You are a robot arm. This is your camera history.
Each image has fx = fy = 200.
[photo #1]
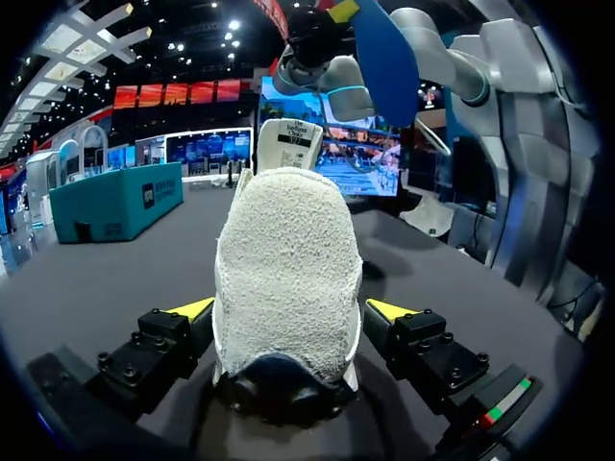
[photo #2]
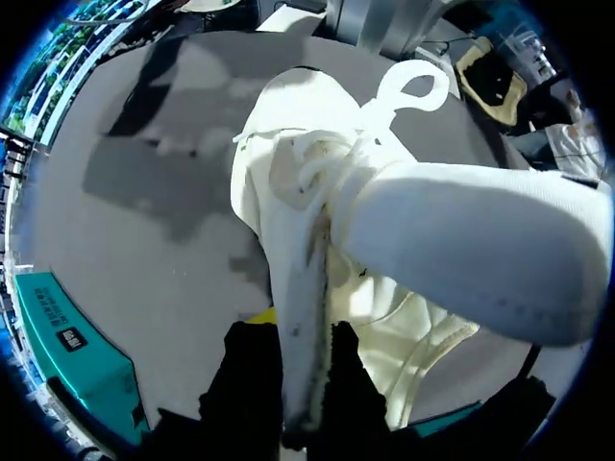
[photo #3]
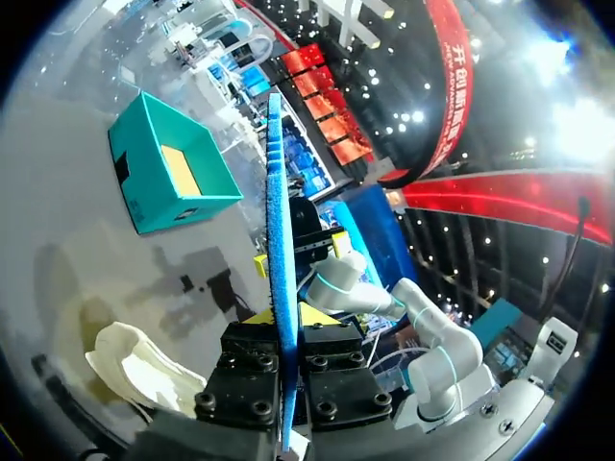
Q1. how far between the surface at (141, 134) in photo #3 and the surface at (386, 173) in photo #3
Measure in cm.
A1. It's about 703.8 centimetres.

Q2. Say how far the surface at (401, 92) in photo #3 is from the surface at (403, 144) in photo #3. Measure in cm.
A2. Somewhere around 161.1 centimetres.

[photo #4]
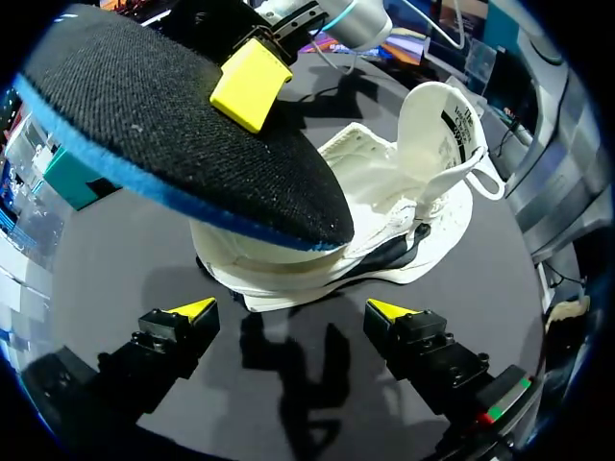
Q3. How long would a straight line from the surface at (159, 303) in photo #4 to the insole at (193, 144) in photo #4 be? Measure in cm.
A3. I get 21.9 centimetres.

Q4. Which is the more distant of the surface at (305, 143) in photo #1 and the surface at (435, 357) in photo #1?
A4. The surface at (305, 143) in photo #1.

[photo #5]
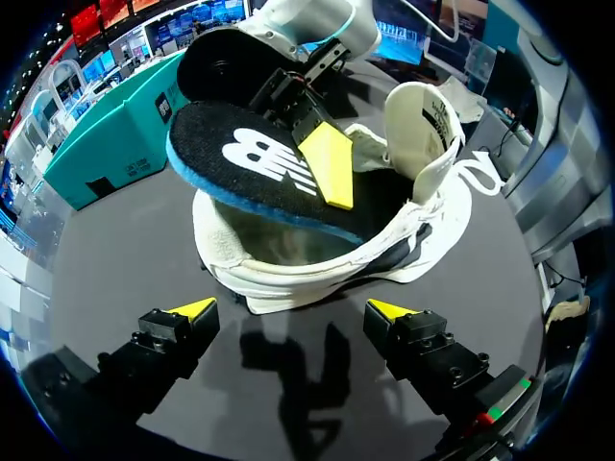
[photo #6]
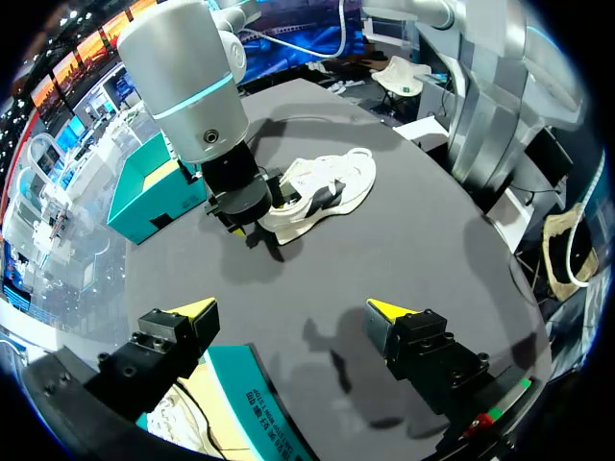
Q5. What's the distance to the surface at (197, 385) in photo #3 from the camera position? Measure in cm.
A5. Close to 17.5 centimetres.

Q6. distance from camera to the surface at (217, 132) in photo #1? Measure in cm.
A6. It's about 503.8 centimetres away.

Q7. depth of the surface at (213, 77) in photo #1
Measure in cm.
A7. Close to 437.6 centimetres.

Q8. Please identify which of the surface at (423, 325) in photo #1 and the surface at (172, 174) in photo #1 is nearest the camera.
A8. The surface at (423, 325) in photo #1, by the look of it.

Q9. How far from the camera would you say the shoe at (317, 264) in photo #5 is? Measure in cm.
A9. Approximately 11.3 centimetres.

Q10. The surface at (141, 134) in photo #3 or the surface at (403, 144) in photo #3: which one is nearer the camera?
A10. Should be the surface at (141, 134) in photo #3.

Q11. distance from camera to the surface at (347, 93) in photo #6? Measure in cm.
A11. The depth is 219.1 centimetres.

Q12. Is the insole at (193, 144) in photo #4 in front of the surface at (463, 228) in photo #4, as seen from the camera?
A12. Yes.

